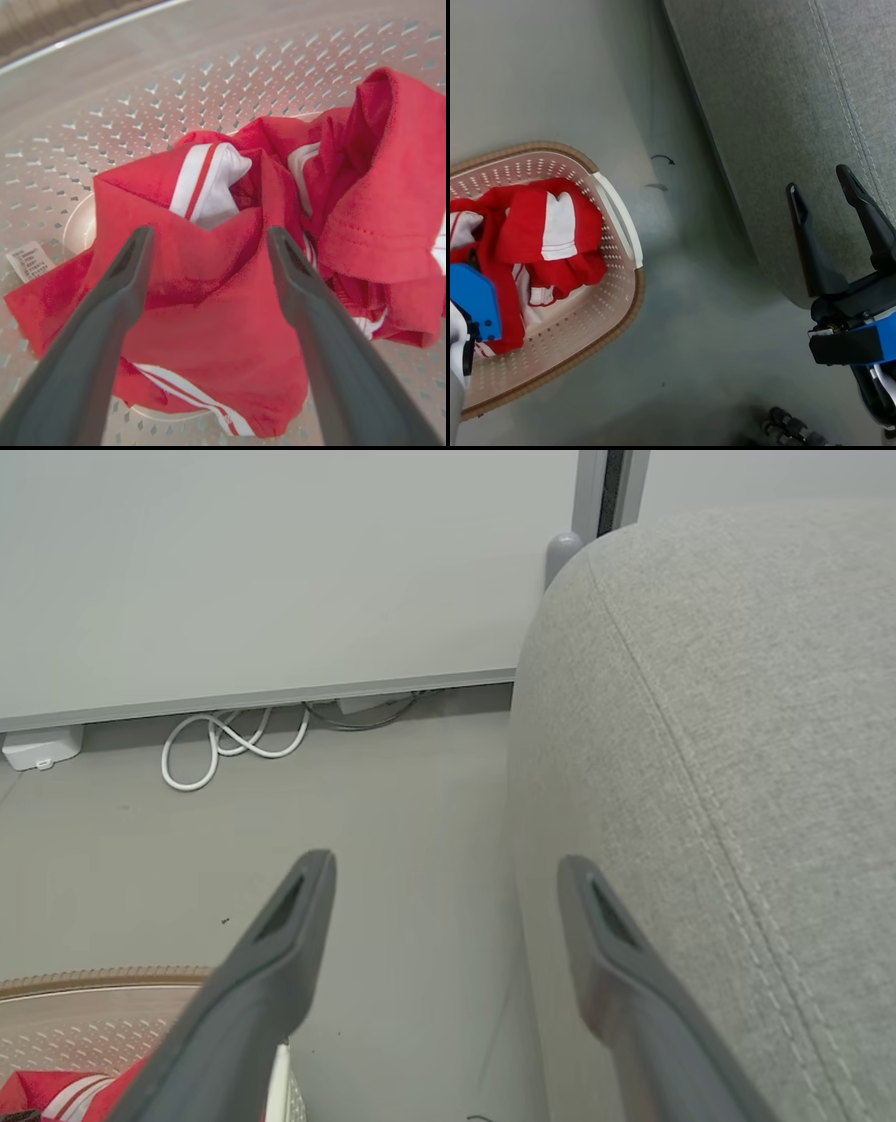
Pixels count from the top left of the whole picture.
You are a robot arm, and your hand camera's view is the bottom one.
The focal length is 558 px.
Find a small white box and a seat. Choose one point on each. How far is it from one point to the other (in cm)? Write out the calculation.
Small white box: pixel (45, 747), depth ≈ 75.2 cm
Seat: pixel (866, 775), depth ≈ 16.6 cm
Difference in the image plane ≈ 69.1 cm
Depth difference = 75.2 - 16.6 = 58.6 cm
Distance = sqrt(difference in the image plane^2 + depth difference^2) = sqrt(69.1^2 + 58.6^2) = 90.6 cm
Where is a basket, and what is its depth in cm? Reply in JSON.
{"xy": [55, 1016], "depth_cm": 36.7}
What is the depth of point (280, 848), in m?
0.633
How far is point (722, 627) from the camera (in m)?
0.235
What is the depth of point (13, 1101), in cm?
35.3
